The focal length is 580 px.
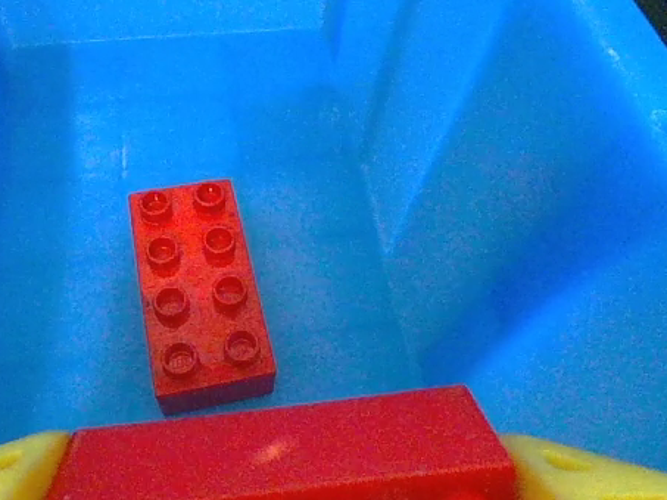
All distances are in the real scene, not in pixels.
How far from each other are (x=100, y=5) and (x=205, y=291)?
126 mm

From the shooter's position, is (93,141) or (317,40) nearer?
(93,141)

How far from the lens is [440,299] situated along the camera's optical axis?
155 millimetres

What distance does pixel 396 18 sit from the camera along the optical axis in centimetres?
16.6

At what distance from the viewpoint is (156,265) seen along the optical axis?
157 millimetres

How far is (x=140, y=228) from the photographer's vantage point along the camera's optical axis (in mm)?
165

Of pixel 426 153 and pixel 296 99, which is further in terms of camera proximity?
pixel 296 99

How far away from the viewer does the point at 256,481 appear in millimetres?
73

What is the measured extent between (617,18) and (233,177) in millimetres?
134

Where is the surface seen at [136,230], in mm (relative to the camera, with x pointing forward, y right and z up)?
(164, -58, 6)

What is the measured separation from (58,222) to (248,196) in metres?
0.064

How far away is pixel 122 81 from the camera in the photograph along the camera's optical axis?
21.5 cm

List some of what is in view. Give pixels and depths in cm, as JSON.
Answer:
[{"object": "red lego", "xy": [277, 461], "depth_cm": 7.6}]

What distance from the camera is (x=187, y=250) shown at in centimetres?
16.4

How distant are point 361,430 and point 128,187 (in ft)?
0.465

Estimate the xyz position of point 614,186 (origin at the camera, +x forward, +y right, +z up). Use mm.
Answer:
(90, 42, 10)

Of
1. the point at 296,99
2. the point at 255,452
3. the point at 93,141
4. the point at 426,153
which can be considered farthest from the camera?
the point at 296,99

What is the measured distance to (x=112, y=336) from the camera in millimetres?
166
